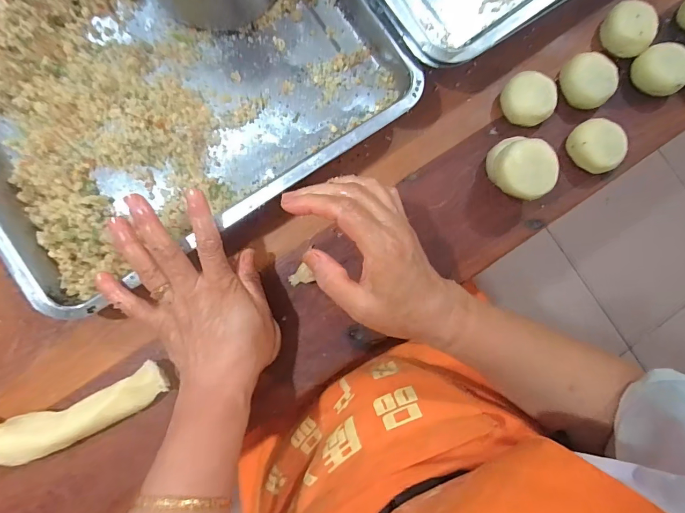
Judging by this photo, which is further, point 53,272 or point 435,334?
point 53,272

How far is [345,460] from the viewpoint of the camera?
36.2 cm

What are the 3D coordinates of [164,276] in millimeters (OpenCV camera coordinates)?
(-144, 15, 350)

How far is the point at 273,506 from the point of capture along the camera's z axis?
1.388ft

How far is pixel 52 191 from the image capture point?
400mm

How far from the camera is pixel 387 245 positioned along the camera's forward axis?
0.27 m

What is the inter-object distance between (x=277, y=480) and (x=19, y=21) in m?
0.50

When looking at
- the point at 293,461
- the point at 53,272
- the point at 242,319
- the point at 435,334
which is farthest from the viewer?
the point at 293,461

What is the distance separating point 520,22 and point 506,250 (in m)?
0.21

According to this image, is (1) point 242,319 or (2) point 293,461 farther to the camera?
(2) point 293,461

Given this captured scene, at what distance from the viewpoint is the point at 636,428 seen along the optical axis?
9.99 inches

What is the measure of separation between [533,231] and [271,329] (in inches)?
10.60

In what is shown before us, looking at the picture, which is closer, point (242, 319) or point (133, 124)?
point (242, 319)

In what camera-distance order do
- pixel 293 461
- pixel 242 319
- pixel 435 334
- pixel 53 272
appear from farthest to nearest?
1. pixel 293 461
2. pixel 53 272
3. pixel 242 319
4. pixel 435 334

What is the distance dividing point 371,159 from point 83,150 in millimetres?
278

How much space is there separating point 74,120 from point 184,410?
11.60 inches

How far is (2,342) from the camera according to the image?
1.354 feet

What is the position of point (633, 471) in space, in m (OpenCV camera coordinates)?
(0.167, 0.123, 0.220)

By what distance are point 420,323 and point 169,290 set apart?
21.0 centimetres

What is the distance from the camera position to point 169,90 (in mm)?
403

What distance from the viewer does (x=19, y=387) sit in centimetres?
40.9

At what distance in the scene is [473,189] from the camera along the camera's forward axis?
386 mm

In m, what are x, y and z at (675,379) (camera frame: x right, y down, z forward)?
(0.240, 0.088, 0.269)
